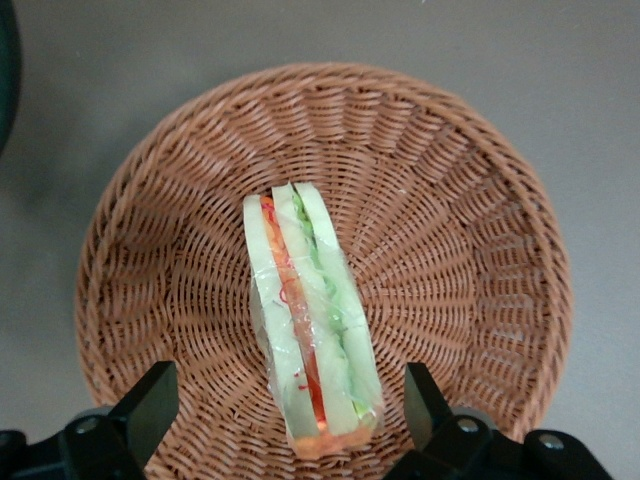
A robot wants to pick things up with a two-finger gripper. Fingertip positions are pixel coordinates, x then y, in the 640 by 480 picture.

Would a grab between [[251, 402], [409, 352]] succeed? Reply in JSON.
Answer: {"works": true}

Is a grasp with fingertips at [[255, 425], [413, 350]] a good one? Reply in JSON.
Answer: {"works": true}

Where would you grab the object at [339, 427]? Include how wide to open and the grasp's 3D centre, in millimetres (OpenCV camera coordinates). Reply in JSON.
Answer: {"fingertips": [[261, 368], [385, 332]], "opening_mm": 62, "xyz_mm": [0, 50, 185]}

